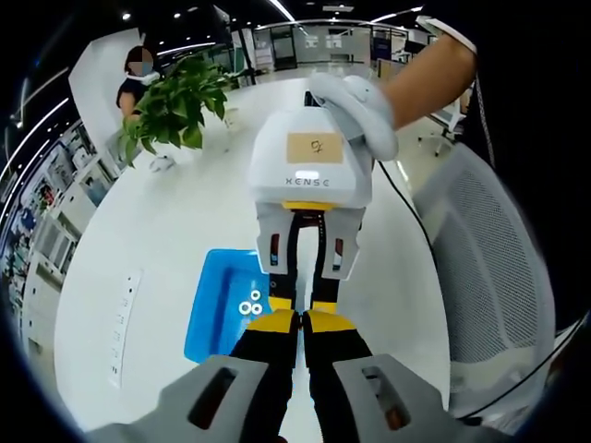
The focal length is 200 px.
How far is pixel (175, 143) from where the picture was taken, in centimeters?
41.5 centimeters
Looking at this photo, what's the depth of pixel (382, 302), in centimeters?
24.6 centimeters
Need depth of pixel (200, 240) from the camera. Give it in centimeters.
35.2 centimeters
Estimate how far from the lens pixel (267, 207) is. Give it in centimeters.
15.1 centimeters
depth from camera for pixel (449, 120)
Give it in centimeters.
127.4 centimeters
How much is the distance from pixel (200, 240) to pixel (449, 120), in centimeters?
213.4 centimeters
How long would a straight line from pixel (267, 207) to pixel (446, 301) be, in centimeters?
34.9 centimeters
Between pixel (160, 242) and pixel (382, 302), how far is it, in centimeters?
45.6 centimeters
